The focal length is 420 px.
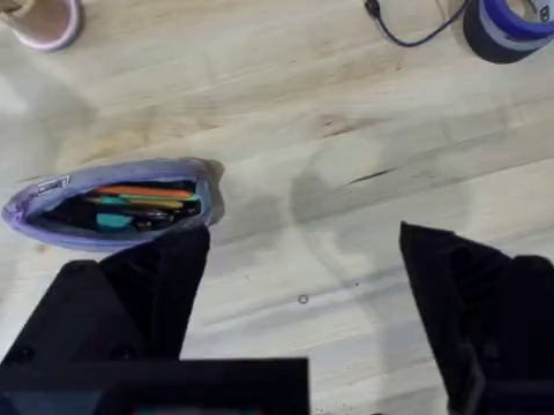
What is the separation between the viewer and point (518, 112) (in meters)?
0.472

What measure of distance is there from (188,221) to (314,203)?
0.477 feet

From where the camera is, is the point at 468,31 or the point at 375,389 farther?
the point at 375,389

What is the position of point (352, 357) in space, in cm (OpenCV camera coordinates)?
(9.1, 18.0, 50.3)

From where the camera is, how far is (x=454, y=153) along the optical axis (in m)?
0.481

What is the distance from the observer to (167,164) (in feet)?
1.508

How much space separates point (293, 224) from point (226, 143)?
0.409 ft

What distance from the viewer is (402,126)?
1.591ft

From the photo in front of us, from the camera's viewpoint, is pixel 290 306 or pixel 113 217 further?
pixel 290 306

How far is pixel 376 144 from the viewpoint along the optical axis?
488mm

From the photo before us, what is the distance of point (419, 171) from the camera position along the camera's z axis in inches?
19.11

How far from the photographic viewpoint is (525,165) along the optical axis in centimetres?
47.4

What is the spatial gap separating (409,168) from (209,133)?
239 millimetres

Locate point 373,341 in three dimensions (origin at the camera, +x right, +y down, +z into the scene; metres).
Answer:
(0.115, 0.160, 0.500)

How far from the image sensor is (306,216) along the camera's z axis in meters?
0.500

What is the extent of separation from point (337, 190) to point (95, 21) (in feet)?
1.155

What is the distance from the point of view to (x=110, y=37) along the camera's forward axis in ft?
1.678

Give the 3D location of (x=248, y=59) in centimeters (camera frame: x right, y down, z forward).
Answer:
(-3.3, -17.5, 49.8)

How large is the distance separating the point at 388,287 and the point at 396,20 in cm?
31.4

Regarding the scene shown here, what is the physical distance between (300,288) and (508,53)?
1.153 feet

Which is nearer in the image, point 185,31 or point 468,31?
point 468,31
